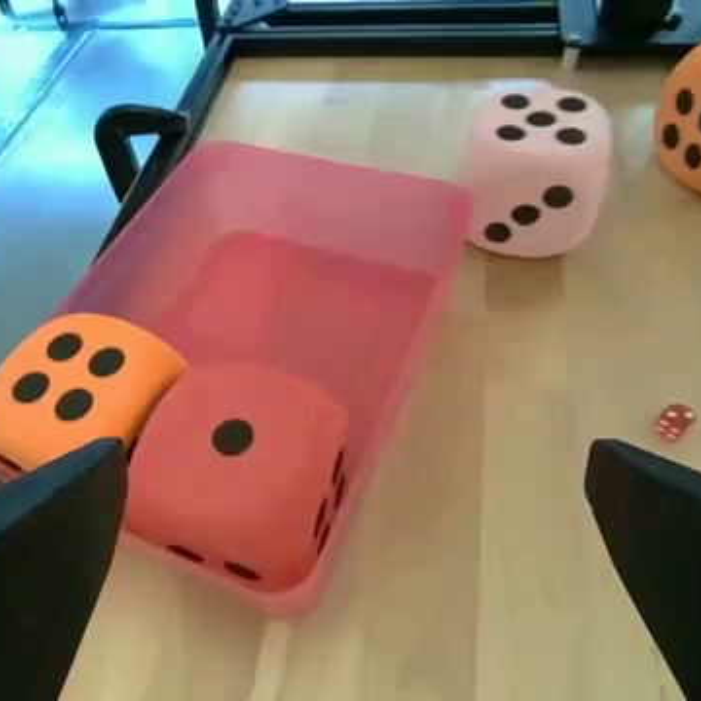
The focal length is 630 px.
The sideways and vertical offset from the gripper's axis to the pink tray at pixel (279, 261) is 0.020 m to the left and 0.032 m down.
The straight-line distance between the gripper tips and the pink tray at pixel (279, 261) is 0.343 m.
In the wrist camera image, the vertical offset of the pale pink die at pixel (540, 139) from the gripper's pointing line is 0.051 m up.
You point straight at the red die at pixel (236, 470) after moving 0.032 m to the left and 0.068 m down.
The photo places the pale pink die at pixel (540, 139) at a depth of 0.347 m.
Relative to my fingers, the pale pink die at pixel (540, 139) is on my right.
